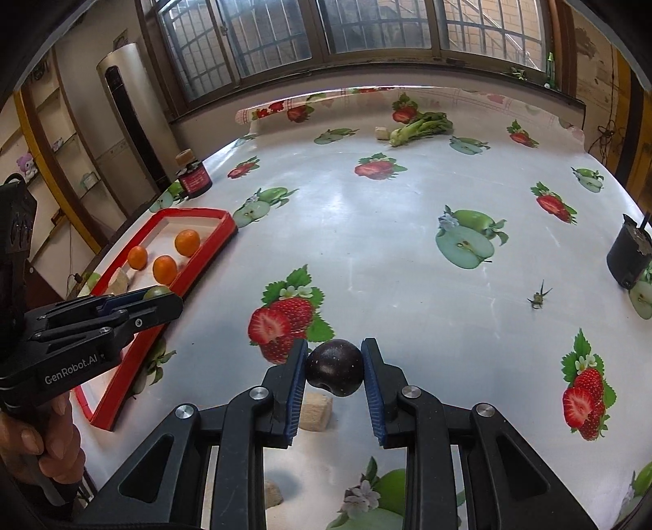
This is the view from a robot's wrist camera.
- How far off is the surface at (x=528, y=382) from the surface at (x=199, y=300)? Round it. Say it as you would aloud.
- thirty centimetres
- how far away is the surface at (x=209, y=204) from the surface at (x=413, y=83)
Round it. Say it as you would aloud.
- one hundred thirteen centimetres
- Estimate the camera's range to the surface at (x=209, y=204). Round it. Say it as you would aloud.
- thirty-seven centimetres
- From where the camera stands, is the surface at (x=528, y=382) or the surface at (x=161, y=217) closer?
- the surface at (x=528, y=382)
